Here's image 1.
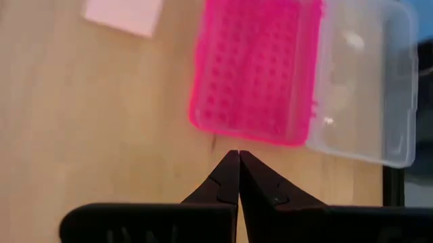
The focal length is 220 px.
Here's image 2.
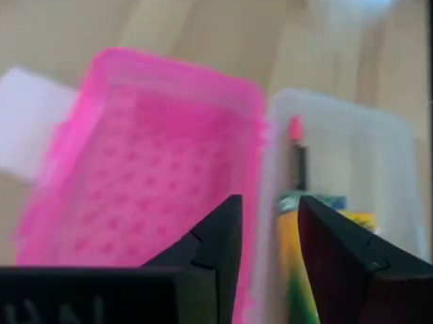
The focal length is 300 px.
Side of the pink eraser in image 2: right.
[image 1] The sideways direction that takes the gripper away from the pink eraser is right.
